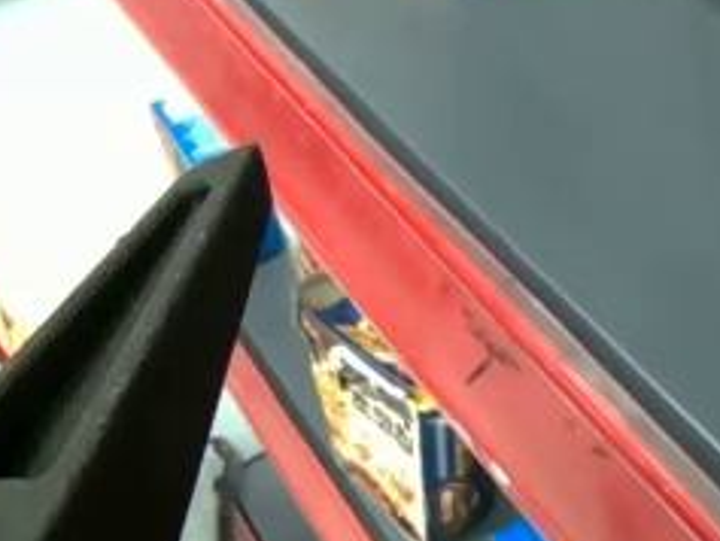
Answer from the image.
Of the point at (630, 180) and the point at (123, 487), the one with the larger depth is the point at (630, 180).
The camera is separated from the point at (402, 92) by 11.7 inches.
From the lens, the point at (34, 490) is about 3.2 inches away.
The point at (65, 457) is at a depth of 3.3 inches.
